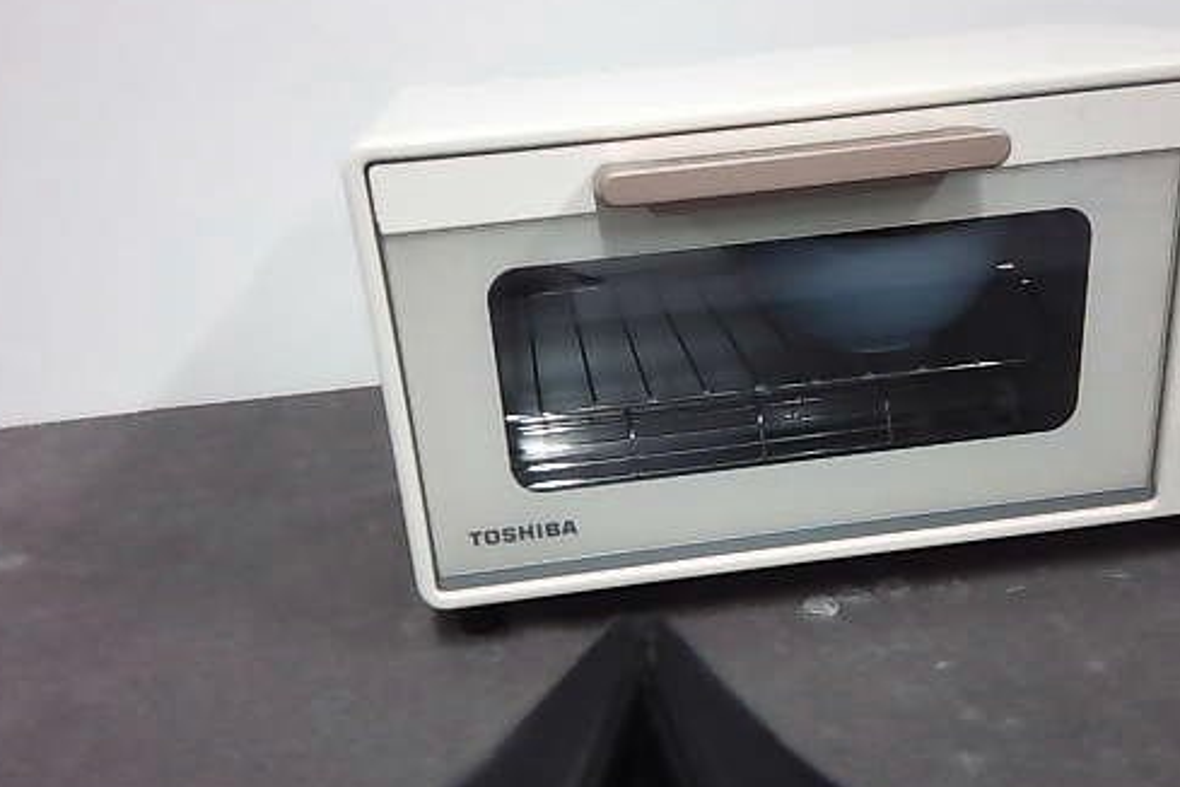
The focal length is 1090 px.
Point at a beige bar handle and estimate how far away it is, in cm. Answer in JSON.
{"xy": [949, 150], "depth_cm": 35.8}
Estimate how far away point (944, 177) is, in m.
0.386
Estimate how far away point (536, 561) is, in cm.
43.3
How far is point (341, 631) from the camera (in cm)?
46.7
